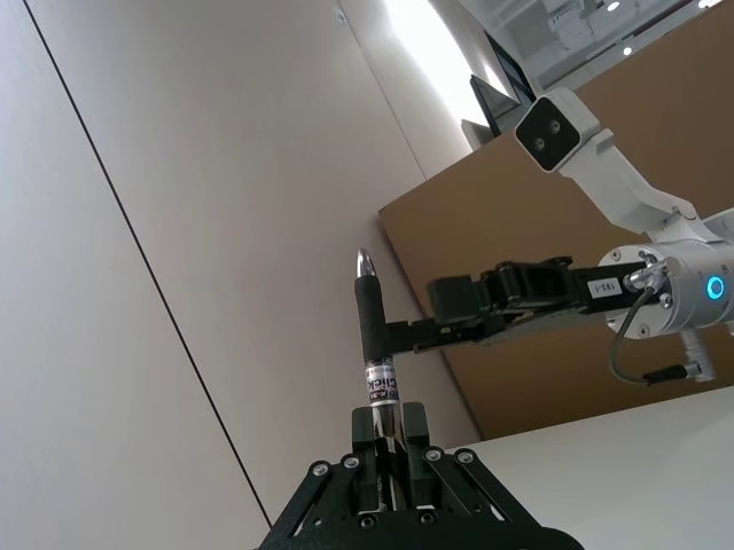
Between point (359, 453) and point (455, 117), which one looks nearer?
point (359, 453)

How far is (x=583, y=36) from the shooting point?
328.4 cm

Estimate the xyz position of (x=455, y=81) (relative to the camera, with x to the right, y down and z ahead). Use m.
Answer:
(0.375, -0.804, 1.942)

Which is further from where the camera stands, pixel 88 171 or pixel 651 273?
pixel 88 171

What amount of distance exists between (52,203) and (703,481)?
79.8 centimetres

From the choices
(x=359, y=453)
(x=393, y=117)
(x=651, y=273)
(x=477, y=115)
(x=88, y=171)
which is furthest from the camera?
(x=477, y=115)

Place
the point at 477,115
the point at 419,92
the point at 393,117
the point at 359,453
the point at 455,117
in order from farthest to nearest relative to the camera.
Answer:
the point at 477,115 → the point at 455,117 → the point at 419,92 → the point at 393,117 → the point at 359,453

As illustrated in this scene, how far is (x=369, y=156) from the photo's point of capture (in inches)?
43.63

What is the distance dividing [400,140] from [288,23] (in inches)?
16.85

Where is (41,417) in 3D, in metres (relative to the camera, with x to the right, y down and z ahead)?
(-0.293, 0.134, 0.401)

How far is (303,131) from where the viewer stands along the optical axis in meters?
0.918

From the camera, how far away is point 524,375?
2.867ft

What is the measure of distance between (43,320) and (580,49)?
383.2 cm

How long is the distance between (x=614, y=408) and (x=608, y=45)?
11.146ft

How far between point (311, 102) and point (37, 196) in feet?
2.081

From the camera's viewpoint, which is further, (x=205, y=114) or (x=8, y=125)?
(x=205, y=114)

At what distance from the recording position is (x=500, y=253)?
854 millimetres

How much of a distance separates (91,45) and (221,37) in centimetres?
28.6

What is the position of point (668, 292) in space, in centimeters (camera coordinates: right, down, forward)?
(16.6, 1.4, 24.8)

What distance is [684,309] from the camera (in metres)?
0.246

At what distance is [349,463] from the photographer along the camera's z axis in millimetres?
155

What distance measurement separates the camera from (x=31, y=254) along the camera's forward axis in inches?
17.52

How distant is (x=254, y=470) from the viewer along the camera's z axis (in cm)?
54.3
